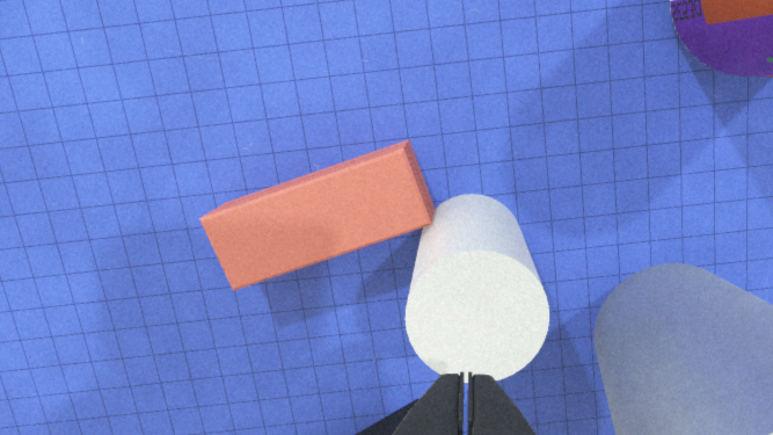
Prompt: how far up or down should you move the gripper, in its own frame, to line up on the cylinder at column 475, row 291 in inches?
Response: up 0.5 in

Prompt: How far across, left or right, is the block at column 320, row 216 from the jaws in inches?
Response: left 1.8 in

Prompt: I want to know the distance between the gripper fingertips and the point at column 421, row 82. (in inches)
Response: approx. 3.9 in

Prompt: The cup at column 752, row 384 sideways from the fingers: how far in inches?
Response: right 2.3 in

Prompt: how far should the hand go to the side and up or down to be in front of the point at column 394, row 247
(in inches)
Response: left 1.0 in and up 0.3 in

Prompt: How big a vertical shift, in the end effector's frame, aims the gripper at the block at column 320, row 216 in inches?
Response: up 0.9 in

